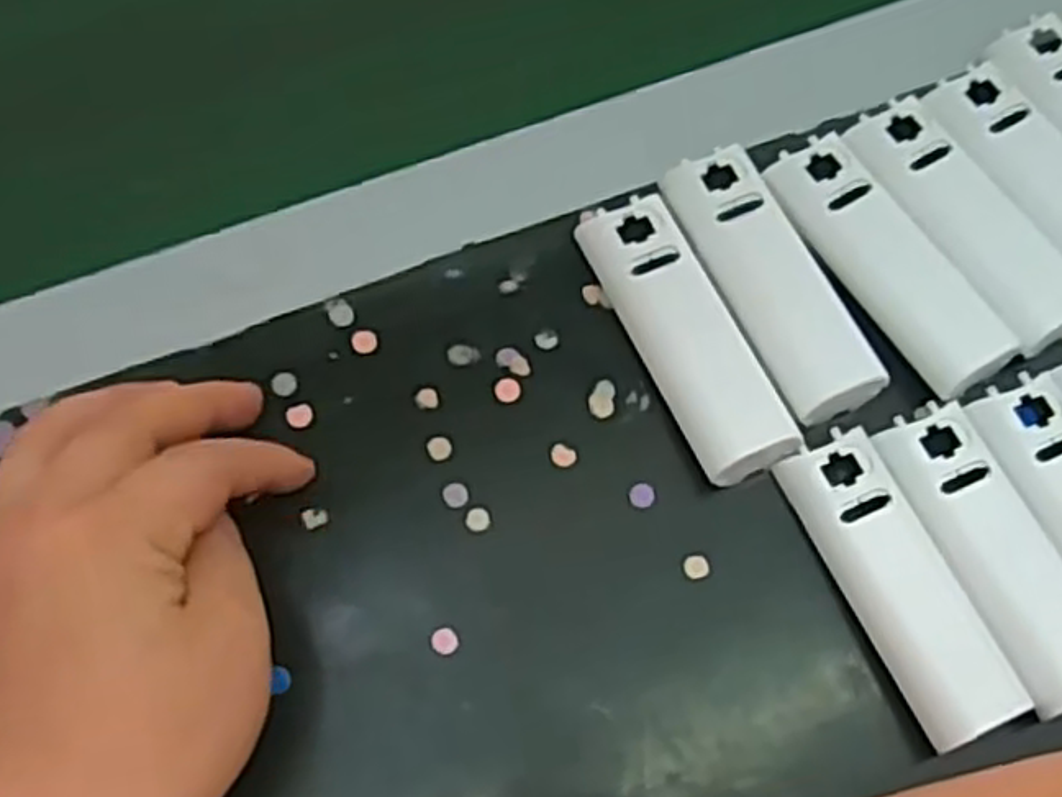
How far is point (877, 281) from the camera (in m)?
0.36
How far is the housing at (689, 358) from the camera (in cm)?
35.8
